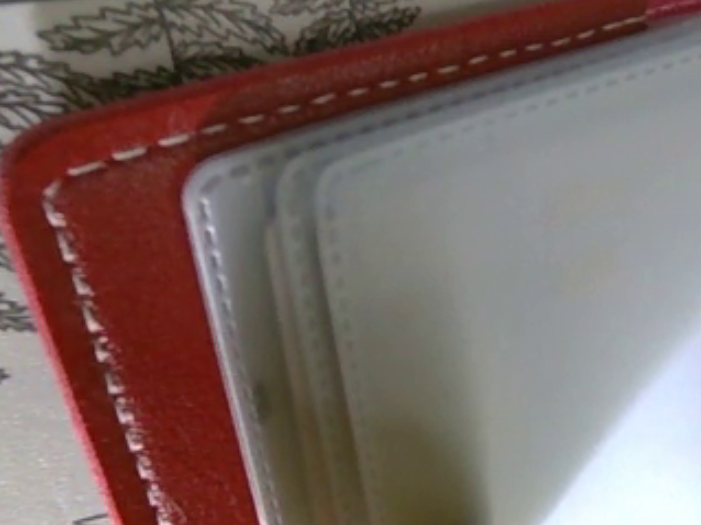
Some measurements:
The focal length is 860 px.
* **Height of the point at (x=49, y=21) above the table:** 0.0 centimeters.
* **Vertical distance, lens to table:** 6.6 centimeters.
